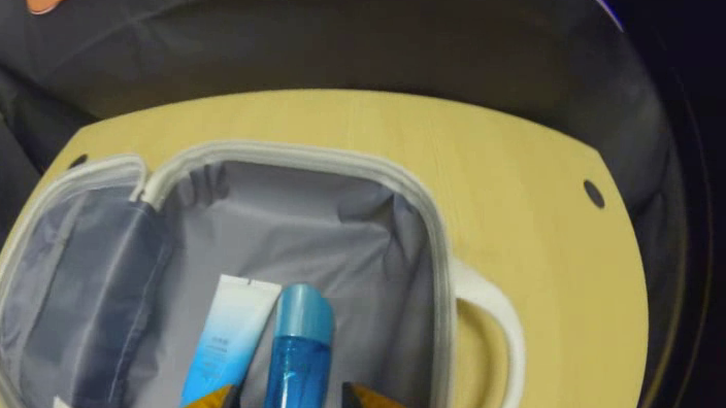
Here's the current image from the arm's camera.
> Now determine: the surface at [515, 228] or the surface at [242, 66], which is farther from the camera?
the surface at [242, 66]
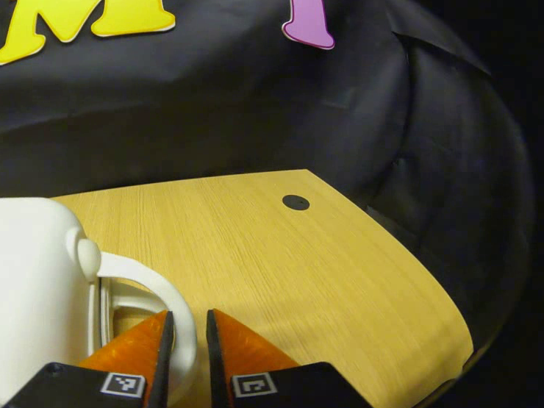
> Now determine: the surface at [328, 251] or the wooden table seen at [300, 279], which is farther from the camera?
the surface at [328, 251]
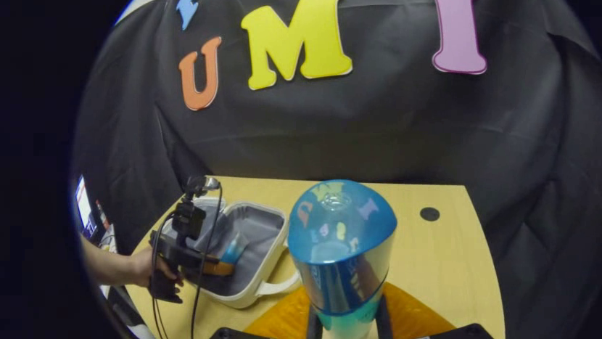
> Now determine: the handle seen at [277, 286] or the blue bottle seen at [341, 252], which is farther from the camera?
the handle
